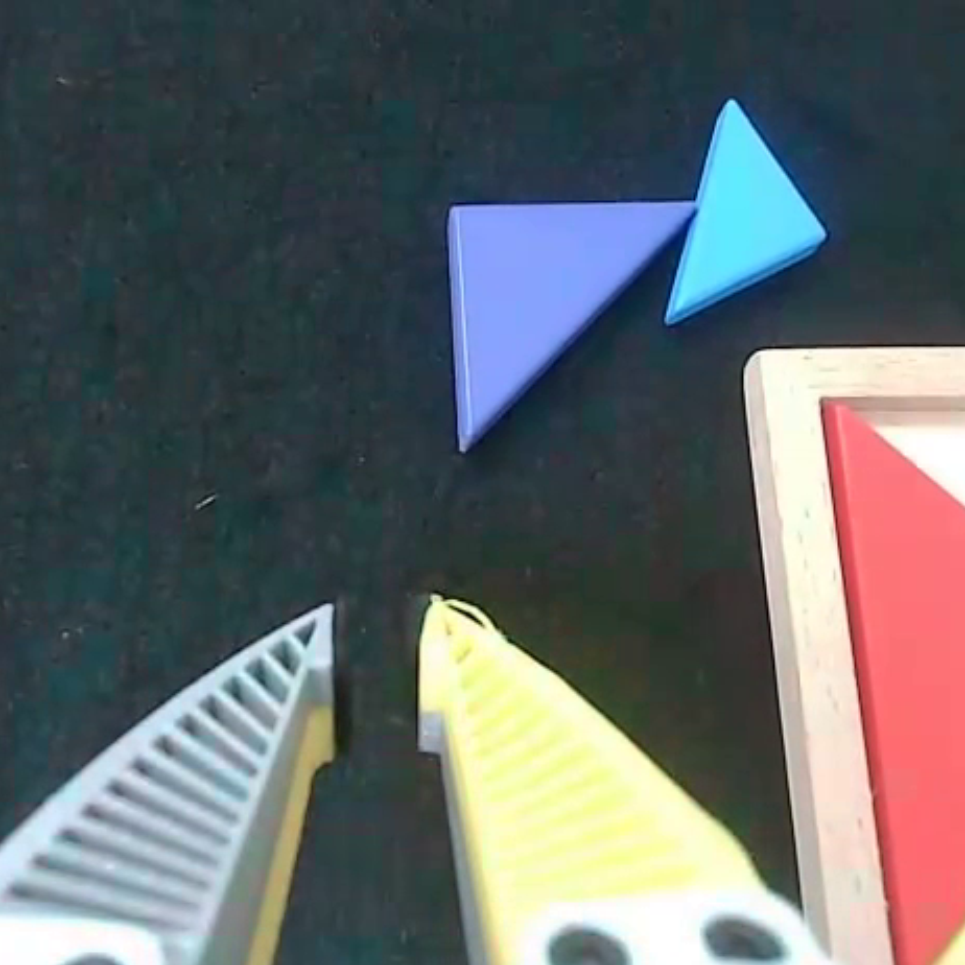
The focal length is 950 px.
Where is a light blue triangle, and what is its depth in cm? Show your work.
Location: (744, 216)
Edges: (696, 211), (821, 244)
Span in the image = √((821 − 696)² + (244 − 211)²) = 129 px
True span ≈ 2.4 cm
Distance = focal length × true span ÷ span in the image = 950 × 2.4 ÷ 129 = 17.7 cm
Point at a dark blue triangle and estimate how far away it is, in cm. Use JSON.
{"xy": [539, 299], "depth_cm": 17.5}
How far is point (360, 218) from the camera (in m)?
0.189
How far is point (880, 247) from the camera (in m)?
0.188
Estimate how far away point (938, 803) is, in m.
0.156
